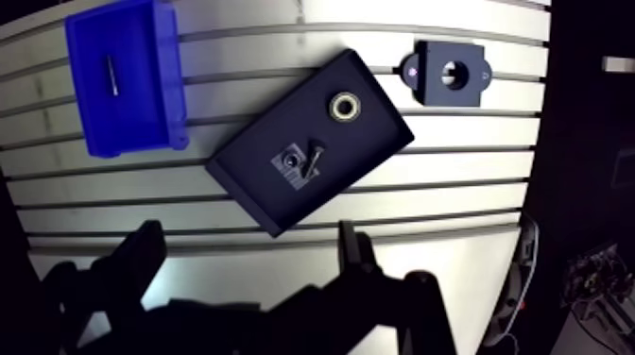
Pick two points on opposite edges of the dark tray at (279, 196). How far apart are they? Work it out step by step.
Physical span ≈ 20.9 cm
Edges: (237, 201), (383, 91)
Apparent span = √((383 - 237)² + (201 - 91)²) = 183 px
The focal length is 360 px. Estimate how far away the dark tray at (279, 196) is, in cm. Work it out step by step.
Depth = focal length × physical span / apparent span = 360 × 20.9 / 183 = 41.1 cm
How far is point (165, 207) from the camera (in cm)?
44.5
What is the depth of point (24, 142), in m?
0.39
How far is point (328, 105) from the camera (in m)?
0.40
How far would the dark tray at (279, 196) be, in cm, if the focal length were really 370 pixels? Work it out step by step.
Depth = focal length × physical span / apparent span = 370 × 20.9 / 183 = 42.3 cm
